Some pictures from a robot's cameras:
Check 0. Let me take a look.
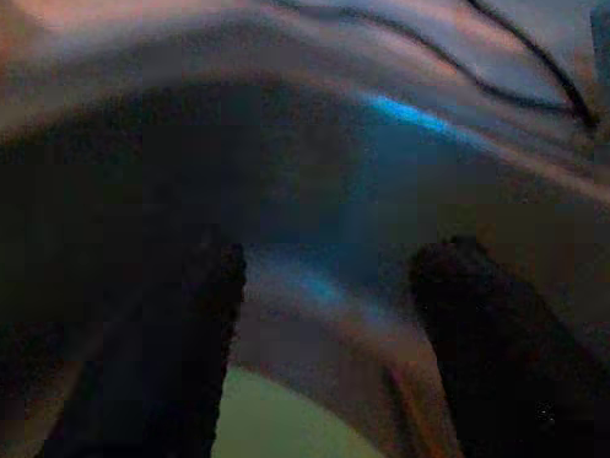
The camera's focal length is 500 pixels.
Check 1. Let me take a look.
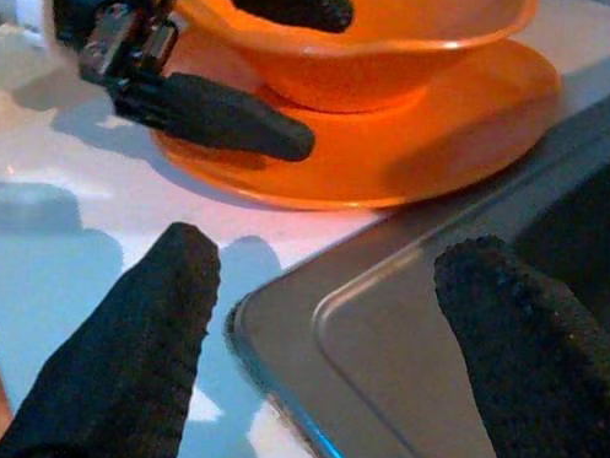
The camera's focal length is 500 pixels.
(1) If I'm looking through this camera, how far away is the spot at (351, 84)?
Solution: Somewhere near 0.221 m.
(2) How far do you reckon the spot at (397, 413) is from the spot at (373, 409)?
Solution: Looks like 0.007 m.
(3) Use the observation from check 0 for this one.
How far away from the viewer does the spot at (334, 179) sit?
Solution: Estimated at 0.335 m.
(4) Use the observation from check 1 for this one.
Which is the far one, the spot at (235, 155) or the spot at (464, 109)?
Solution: The spot at (464, 109) is more distant.
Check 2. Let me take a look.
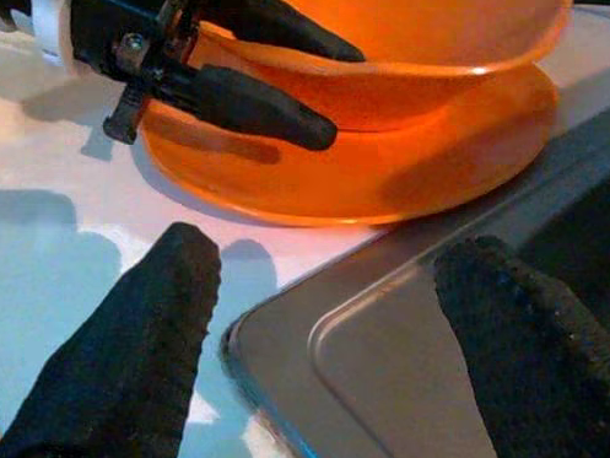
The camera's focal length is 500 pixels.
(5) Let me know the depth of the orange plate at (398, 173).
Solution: 0.239 m from the camera.
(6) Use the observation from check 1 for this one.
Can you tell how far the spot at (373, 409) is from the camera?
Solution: It's 0.153 m away.
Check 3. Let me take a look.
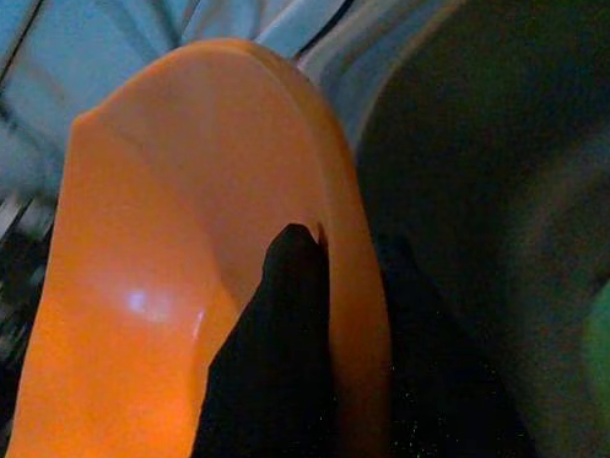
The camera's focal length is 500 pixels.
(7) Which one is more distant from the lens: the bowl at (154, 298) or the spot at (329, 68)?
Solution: The spot at (329, 68) is deeper.
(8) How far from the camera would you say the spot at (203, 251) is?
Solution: Estimated at 0.191 m.
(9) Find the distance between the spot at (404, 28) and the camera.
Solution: It's 0.325 m away.
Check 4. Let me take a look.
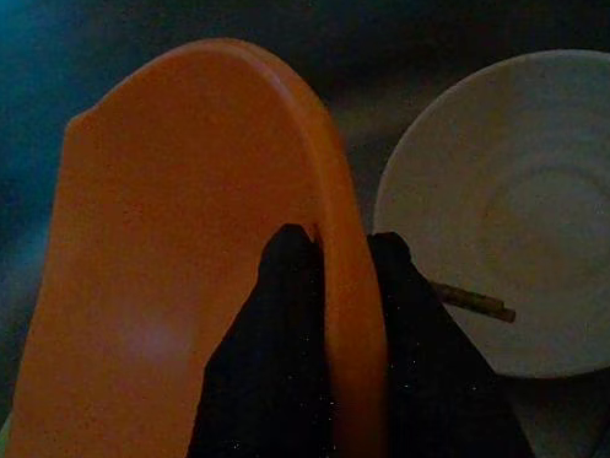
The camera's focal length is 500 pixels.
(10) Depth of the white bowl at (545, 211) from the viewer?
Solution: Roughly 0.253 m from the viewpoint.
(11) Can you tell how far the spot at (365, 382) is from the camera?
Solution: It's 0.065 m away.
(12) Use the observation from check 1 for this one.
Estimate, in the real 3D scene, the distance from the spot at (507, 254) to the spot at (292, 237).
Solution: Just about 0.128 m.
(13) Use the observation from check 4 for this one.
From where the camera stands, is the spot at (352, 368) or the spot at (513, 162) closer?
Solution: It's the spot at (352, 368).
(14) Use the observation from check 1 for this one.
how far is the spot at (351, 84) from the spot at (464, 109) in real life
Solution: I get 0.084 m.
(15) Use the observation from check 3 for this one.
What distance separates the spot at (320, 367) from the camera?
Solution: That's 0.063 m.
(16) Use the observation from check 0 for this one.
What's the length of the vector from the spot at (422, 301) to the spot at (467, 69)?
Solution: Around 0.300 m.
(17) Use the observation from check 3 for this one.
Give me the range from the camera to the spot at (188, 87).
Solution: Depth: 0.142 m.
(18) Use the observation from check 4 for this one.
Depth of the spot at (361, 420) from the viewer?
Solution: The spot at (361, 420) sits about 0.064 m away.
